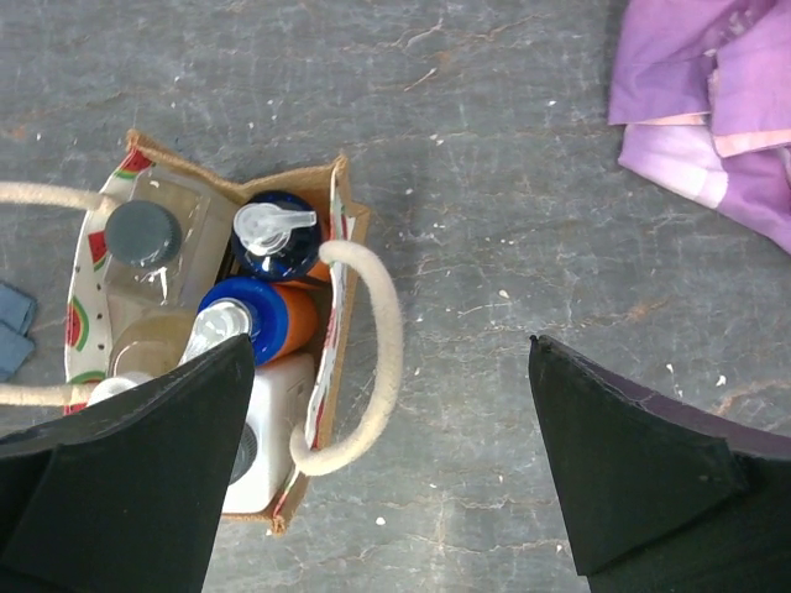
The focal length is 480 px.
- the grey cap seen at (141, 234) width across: 3.7 centimetres
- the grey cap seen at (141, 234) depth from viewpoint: 24.5 centimetres
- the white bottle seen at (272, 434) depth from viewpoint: 26.4 centimetres
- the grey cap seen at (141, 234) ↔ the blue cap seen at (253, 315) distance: 7.1 centimetres
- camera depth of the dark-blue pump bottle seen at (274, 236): 26.0 centimetres
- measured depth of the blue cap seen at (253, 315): 27.0 centimetres
